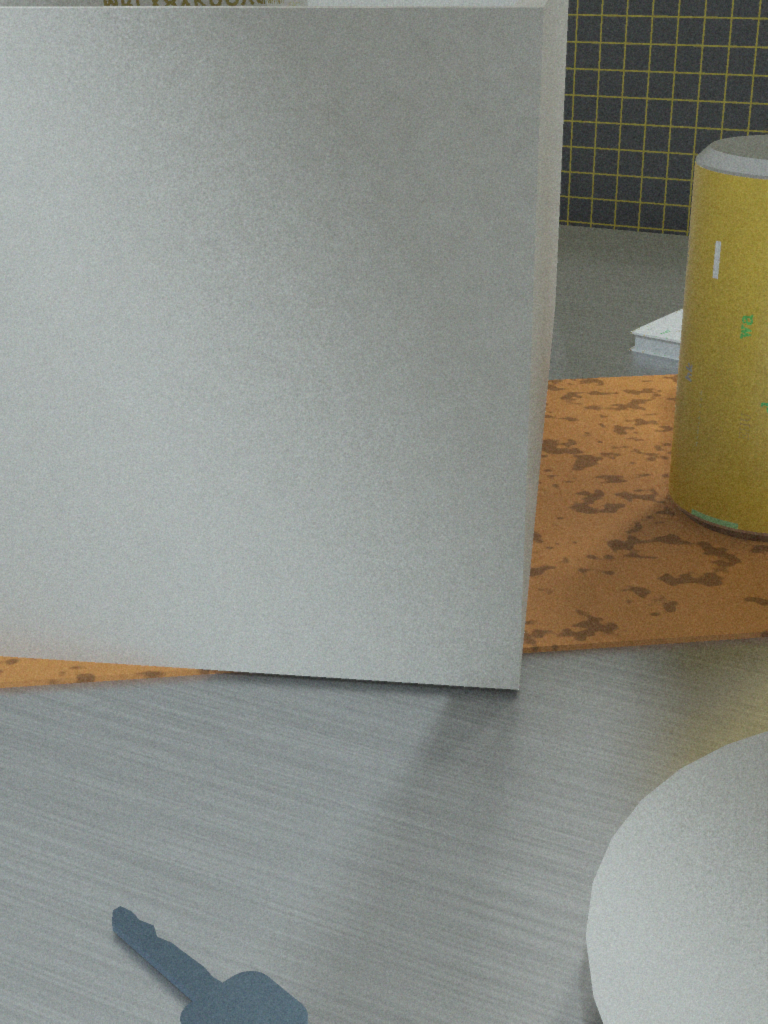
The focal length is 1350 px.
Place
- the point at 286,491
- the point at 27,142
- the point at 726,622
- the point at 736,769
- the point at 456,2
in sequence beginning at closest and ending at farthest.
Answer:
1. the point at 736,769
2. the point at 27,142
3. the point at 286,491
4. the point at 726,622
5. the point at 456,2

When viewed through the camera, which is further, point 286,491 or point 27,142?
point 286,491

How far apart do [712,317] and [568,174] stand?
1.875 feet

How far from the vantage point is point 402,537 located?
1.137ft

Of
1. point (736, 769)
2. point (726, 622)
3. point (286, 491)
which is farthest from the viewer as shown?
point (726, 622)

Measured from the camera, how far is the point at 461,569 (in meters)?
0.35

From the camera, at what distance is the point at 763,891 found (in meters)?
0.27

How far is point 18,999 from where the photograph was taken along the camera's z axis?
0.26 metres

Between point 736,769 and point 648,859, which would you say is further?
point 736,769

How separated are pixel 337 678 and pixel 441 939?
0.350ft

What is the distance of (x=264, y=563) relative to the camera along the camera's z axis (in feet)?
1.17

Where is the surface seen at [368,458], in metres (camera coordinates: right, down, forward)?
(-0.004, -0.013, 0.339)

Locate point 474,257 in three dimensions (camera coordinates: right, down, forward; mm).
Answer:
(21, -59, 315)

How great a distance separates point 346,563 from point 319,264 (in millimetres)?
79

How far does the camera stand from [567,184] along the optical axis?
3.180 ft

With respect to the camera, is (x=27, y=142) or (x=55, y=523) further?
(x=55, y=523)

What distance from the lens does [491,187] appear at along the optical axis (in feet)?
1.01

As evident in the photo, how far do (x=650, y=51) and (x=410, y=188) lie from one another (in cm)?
66.7

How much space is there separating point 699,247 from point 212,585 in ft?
0.62

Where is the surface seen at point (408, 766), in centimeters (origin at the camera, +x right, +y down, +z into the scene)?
(0.6, 6.2, 33.0)

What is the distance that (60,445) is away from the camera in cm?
35.0

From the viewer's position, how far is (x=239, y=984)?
25.8 cm

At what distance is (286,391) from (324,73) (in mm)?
76
